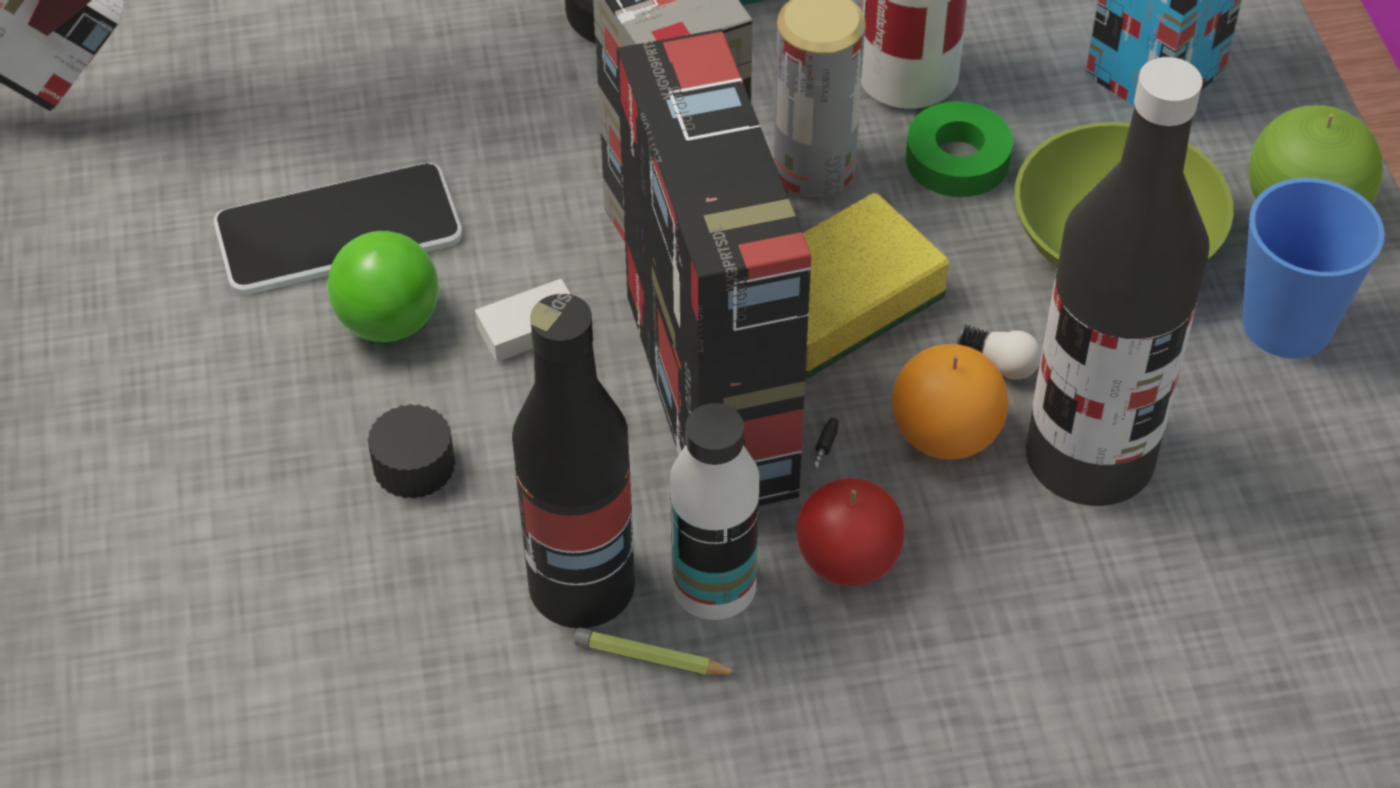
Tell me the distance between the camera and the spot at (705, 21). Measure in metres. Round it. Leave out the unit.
1.3

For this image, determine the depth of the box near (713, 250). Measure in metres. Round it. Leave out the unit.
1.2

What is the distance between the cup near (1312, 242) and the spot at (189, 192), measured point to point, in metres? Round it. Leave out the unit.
0.7

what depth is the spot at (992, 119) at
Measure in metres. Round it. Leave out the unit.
1.5

